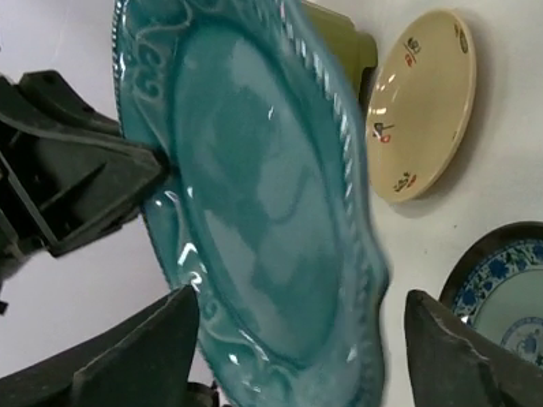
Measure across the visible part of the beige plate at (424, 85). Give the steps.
True size: about 14.9 cm
Edge pixels: (396, 201), (444, 9)
Size in the image = sqrt((444 - 396)^2 + (201 - 9)^2) = 198 px
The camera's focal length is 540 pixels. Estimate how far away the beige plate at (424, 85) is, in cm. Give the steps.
Distance from the camera = focal length * true size / size in the image = 540 * 14.9 / 198 = 40.6 cm
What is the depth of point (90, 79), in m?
0.808
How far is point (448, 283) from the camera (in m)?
0.343
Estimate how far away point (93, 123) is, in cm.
28.6
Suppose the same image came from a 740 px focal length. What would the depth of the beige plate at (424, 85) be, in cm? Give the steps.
Distance from the camera = focal length * true size / size in the image = 740 * 14.9 / 198 = 55.7 cm
